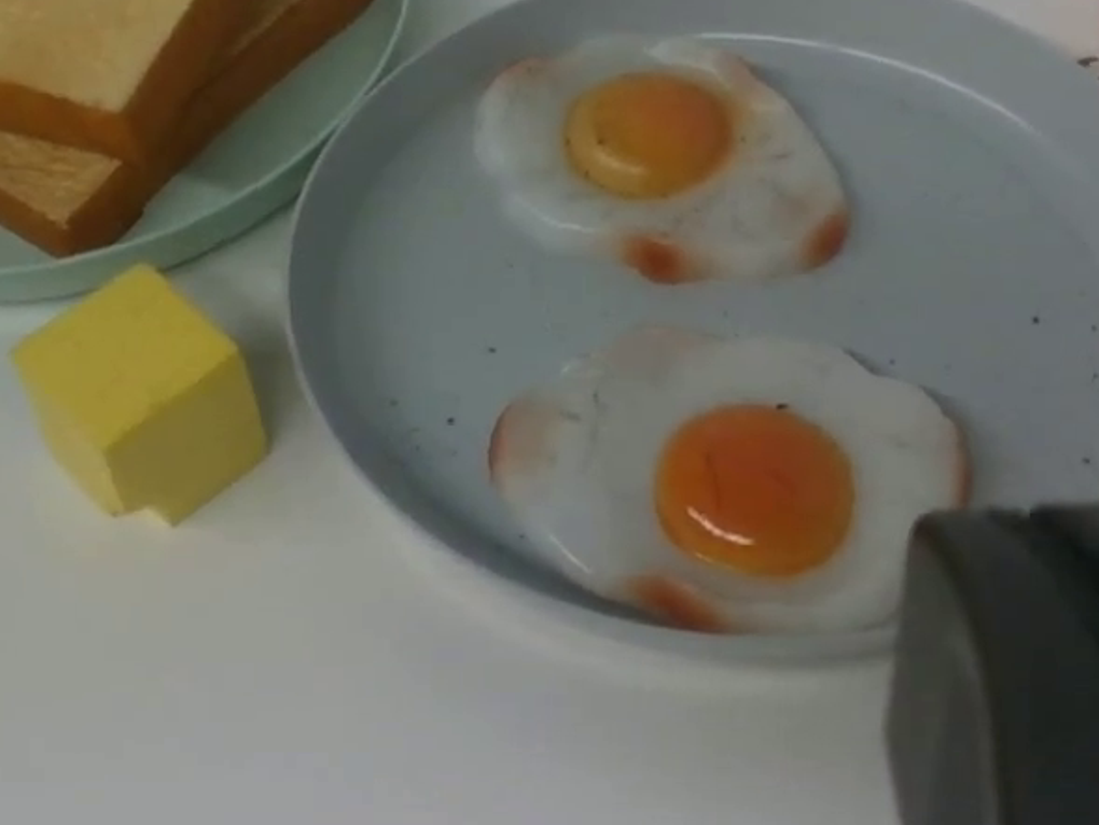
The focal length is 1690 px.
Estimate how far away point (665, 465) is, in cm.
33.4
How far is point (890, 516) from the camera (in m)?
0.32
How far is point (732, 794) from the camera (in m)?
0.30
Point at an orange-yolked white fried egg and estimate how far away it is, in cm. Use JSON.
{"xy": [715, 467], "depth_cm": 32.8}
